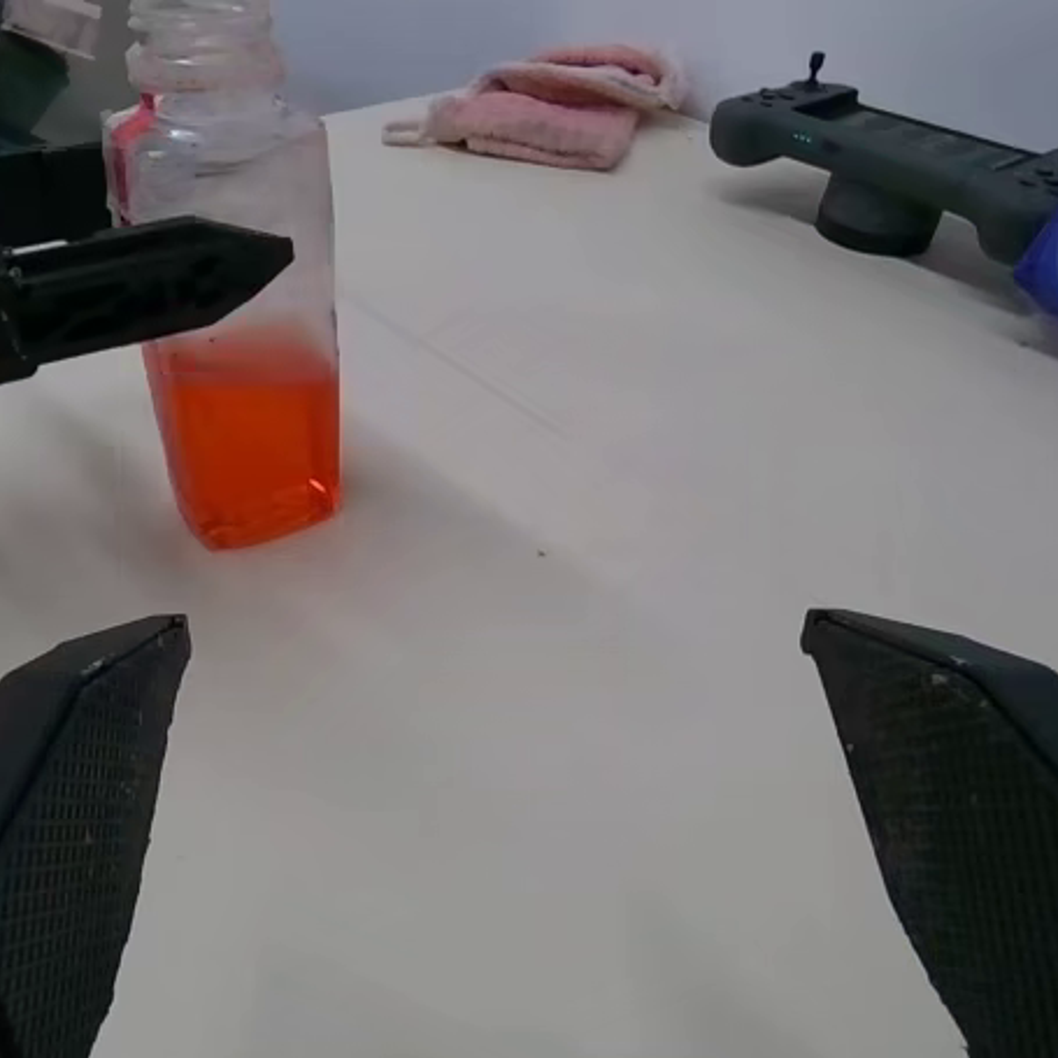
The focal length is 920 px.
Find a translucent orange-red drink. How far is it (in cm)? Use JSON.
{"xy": [249, 394], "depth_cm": 27.7}
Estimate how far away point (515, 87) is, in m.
0.659
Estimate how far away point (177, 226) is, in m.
0.226
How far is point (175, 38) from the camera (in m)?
0.225
